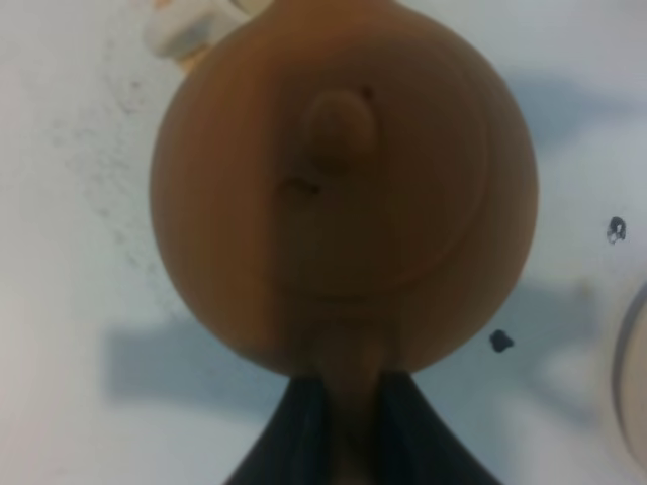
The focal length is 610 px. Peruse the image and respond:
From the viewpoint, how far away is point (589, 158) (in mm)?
260

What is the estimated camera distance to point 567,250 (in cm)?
25.6

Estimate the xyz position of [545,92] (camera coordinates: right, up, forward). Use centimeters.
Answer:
(9.3, 6.3, 25.4)

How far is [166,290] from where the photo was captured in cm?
21.1

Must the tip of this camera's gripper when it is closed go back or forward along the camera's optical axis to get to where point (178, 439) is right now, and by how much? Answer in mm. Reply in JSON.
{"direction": "forward", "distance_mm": 90}

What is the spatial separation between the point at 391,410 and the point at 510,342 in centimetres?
16.3

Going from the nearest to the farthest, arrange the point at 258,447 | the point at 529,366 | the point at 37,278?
the point at 258,447 < the point at 37,278 < the point at 529,366

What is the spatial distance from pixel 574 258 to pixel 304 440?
0.657 feet

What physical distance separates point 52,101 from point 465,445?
0.196 meters

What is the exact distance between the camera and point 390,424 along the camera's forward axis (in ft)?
0.316

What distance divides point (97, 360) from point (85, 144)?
0.071 meters

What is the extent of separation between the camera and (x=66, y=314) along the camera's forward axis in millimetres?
201

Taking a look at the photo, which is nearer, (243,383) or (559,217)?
(243,383)

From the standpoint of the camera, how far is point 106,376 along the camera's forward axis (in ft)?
0.669

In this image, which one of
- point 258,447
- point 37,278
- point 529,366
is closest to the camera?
point 258,447

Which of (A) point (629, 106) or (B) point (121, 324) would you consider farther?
(A) point (629, 106)

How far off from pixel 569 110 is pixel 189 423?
0.196 m

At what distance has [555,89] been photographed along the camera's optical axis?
0.255 metres

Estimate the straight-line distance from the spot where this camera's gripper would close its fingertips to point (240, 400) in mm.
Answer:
105

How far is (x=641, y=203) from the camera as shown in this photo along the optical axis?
26.7 centimetres

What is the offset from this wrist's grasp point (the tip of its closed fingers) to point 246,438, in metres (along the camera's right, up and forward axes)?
(-0.031, -0.037, 0.097)

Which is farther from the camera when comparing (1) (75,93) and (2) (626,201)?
(2) (626,201)

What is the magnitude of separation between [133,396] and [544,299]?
164 millimetres

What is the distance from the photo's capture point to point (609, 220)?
0.859 feet

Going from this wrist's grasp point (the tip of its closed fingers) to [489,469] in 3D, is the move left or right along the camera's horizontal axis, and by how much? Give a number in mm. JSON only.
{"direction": "right", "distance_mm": 62}

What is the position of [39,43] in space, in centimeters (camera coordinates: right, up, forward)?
(-9.2, 6.6, 20.0)

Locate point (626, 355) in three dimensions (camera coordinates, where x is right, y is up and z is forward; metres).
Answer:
(0.127, -0.045, 0.256)
